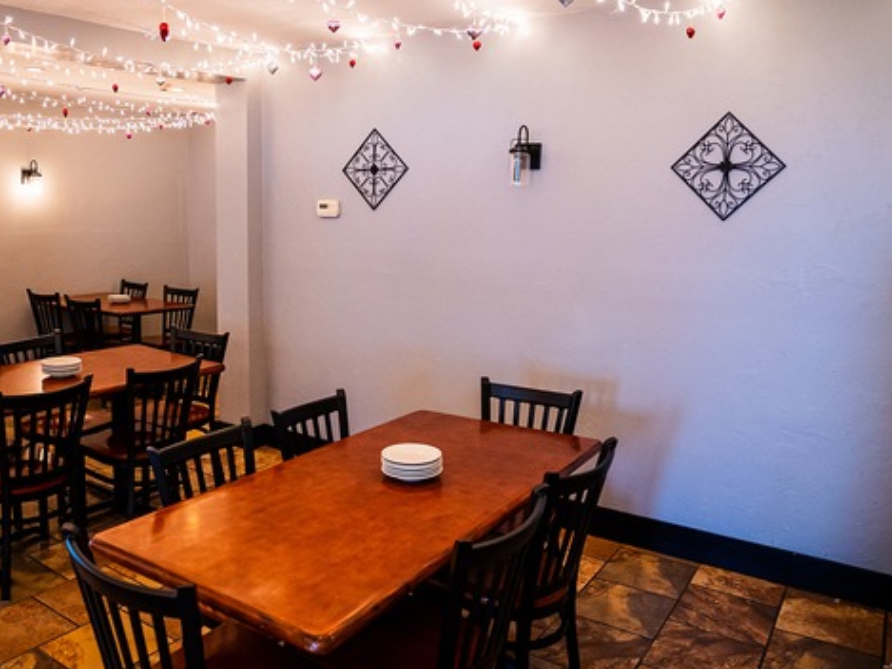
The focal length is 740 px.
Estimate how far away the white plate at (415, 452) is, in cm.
240.4
